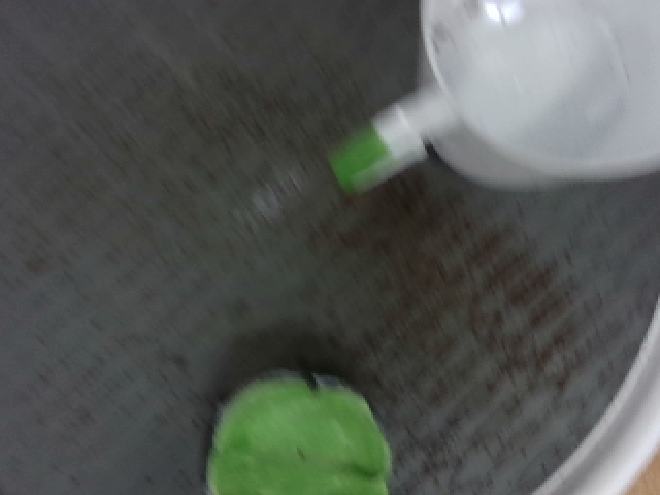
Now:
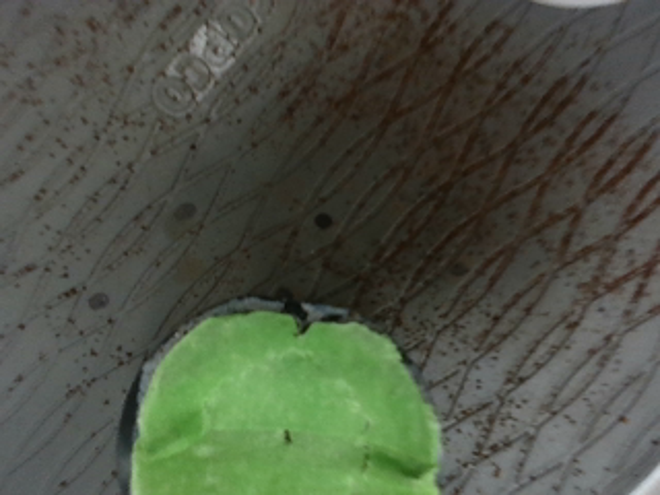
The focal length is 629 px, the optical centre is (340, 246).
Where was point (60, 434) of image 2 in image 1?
[154, 446]
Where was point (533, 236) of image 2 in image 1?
[469, 327]
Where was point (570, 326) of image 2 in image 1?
[489, 386]
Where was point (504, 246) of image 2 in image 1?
[447, 332]
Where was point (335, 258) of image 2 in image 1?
[336, 336]
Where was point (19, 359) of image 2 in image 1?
[129, 396]
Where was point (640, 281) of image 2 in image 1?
[538, 359]
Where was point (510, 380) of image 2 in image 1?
[448, 421]
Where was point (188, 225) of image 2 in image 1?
[241, 312]
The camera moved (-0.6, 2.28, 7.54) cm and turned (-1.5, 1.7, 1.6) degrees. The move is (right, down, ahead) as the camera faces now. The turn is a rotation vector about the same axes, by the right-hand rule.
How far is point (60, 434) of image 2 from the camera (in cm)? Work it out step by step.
Match in image 1: (154, 446)
Lens distortion: small
Without the rotation = (154, 446) rotated by (1.5, -1.7, -1.6) degrees = (141, 435)
Disparity in x = 141 - 60 = 81 px
Pixels from centre = 141 - 340 = -199 px
Depth = (focal length * move right - pixels from centre * move ahead) / disparity = (629 * (-0.6) - (-199) * 7.54) / 81 = (-377.4 - (-1500.46)) / 81 = 1123.06 / 81 = 13.9 cm
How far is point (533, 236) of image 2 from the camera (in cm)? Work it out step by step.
Match in image 1: (469, 327)
Lens distortion: small
Without the rotation = (469, 327) rotated by (1.5, -1.7, -1.6) degrees = (451, 307)
Disparity in x = 451 - 533 = -82 px
Pixels from centre = 451 - 340 = 111 px
Depth = (focal length * move right - pixels from centre * move ahead) / disparity = (629 * (-0.6) - 111 * 7.54) / (-82) = (-377.4 - 836.94) / (-82) = -1214.34 / (-82) = 14.8 cm
